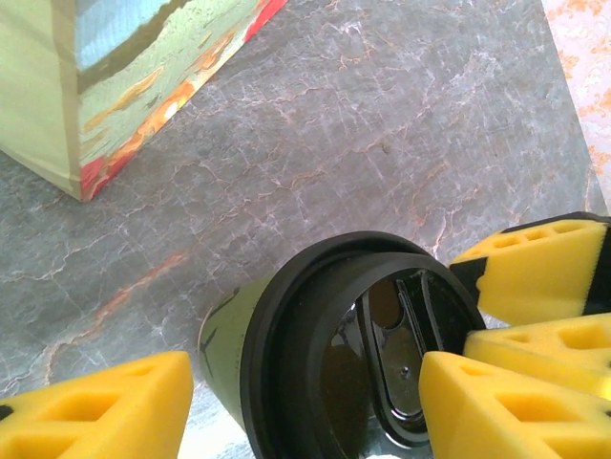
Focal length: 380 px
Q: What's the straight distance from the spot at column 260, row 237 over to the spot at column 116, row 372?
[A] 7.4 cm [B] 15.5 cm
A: [B] 15.5 cm
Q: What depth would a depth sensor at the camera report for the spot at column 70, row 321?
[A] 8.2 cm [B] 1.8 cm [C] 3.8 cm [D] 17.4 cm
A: [D] 17.4 cm
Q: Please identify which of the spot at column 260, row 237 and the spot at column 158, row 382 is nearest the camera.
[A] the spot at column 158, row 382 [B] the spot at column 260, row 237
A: [A] the spot at column 158, row 382
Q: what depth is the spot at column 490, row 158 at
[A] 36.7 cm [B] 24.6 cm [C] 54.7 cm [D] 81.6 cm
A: [A] 36.7 cm
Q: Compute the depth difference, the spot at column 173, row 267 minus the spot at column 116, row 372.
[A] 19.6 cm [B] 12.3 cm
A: [B] 12.3 cm
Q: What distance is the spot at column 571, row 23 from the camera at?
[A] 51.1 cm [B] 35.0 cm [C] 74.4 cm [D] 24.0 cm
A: [A] 51.1 cm
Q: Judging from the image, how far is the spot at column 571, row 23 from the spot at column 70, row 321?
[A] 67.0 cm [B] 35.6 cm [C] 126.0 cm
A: [A] 67.0 cm
